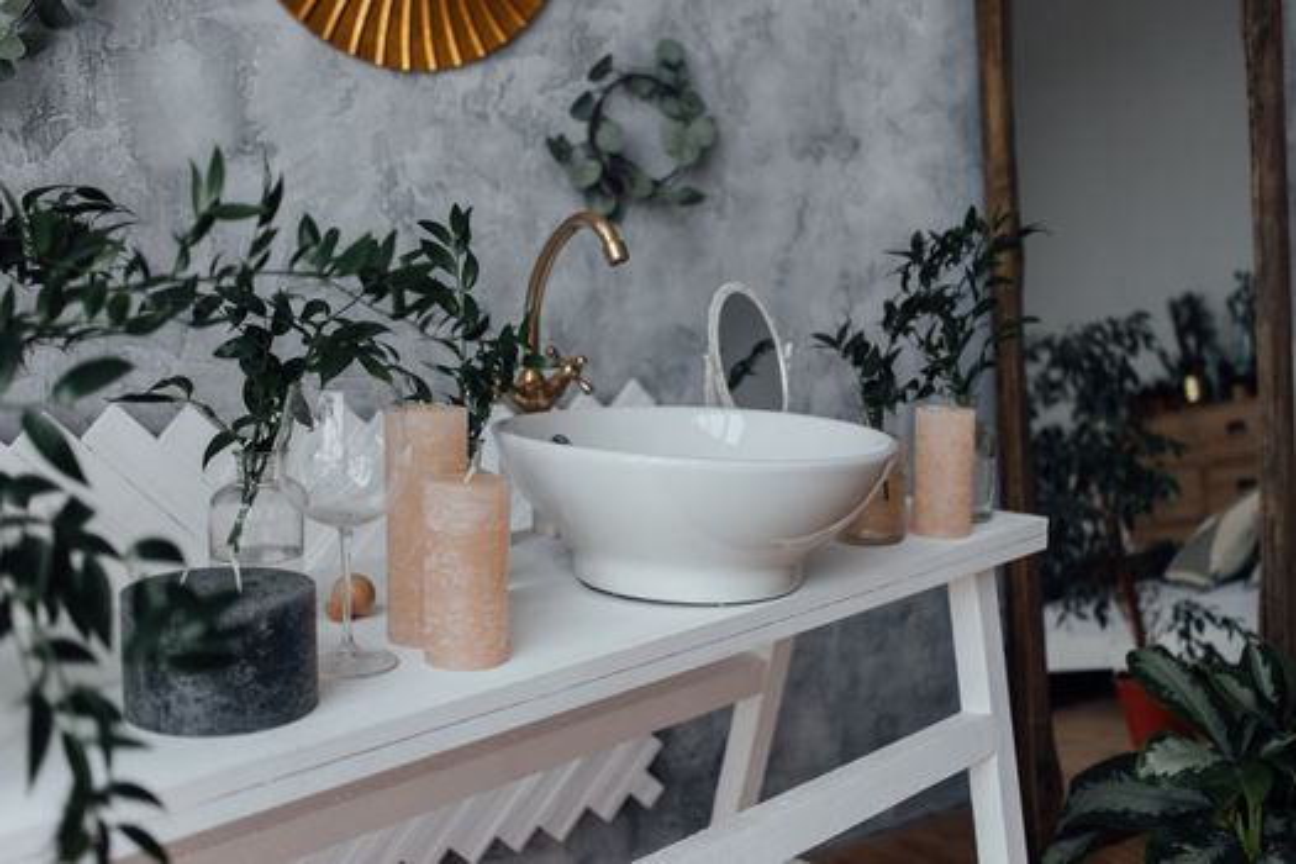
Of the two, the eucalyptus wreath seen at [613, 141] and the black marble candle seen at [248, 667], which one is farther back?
eucalyptus wreath
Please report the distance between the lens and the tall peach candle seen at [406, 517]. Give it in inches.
69.1
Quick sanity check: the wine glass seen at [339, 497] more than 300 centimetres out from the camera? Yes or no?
no
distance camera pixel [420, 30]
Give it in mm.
2207
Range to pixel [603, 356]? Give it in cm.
242.8
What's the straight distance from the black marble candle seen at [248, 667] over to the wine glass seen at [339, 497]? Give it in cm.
19.4
